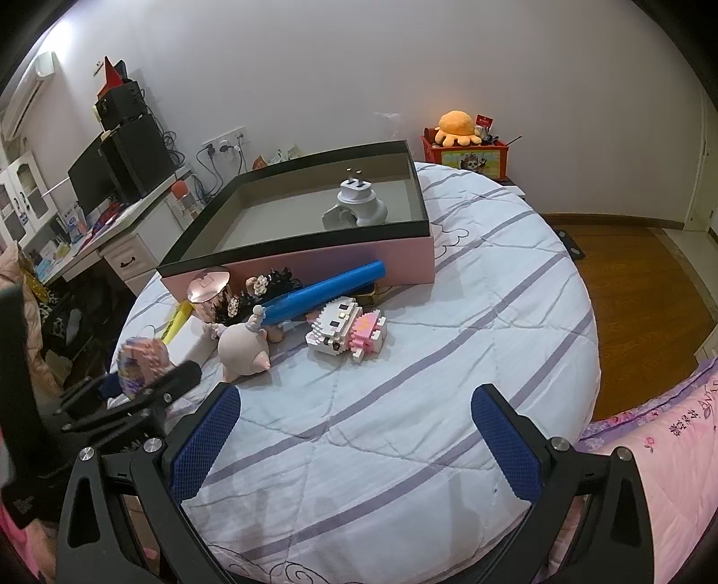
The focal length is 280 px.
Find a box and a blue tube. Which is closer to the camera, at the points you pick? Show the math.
Box: at (487, 161), depth ≈ 89.7 cm
Blue tube: at (295, 303), depth ≈ 20.2 cm
Compare the depths: 20.2 < 89.7
Closer: blue tube
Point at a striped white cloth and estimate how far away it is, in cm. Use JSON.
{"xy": [348, 471], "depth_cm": 14.0}
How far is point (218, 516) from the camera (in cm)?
12.6
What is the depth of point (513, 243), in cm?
23.6
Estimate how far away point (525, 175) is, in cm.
111.9
